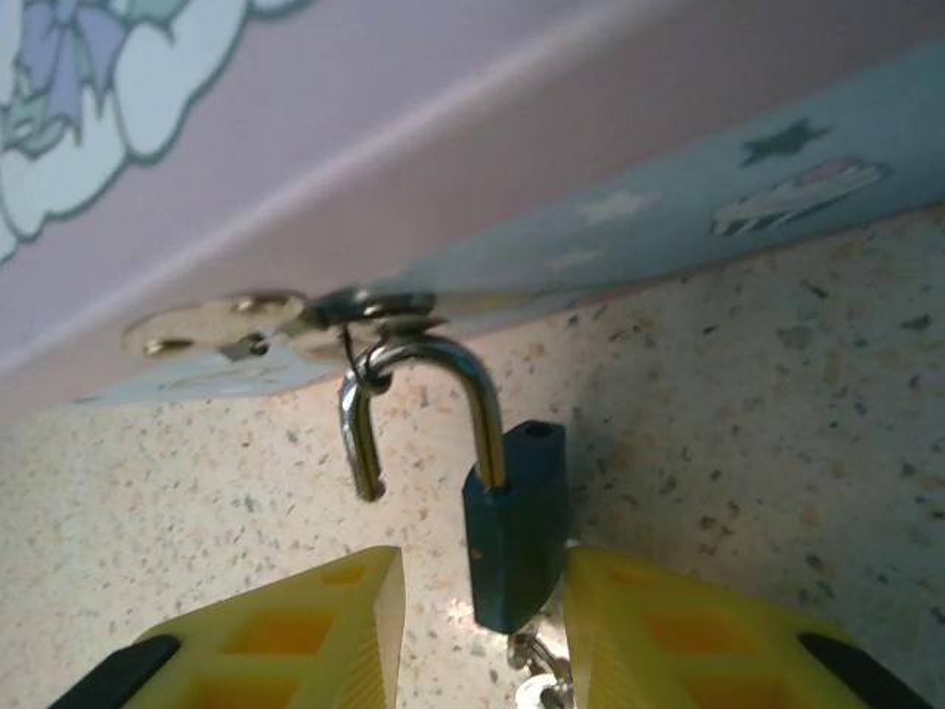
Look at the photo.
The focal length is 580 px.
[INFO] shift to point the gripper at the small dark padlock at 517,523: 0.5 cm to the right, then 1.4 cm up
